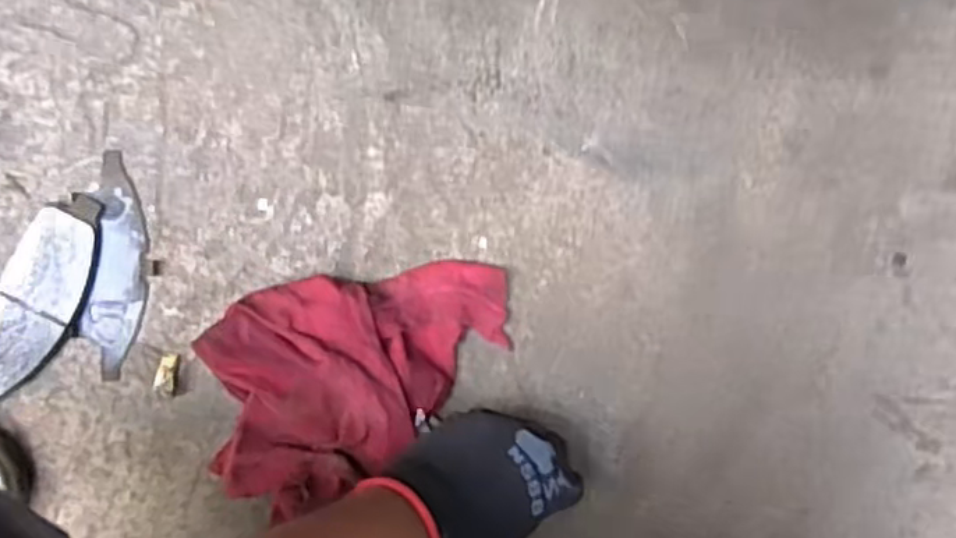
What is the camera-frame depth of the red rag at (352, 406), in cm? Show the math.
Edges: (191, 346), (511, 346)
Actual span across the line of sight ≈ 20.9 cm
Span in the image = 511 - 191 = 320 px
Focal length ≈ 870 px
Distance from the camera = focal length × actual span / span in the image = 870 × 20.9 / 320 = 56.8 cm
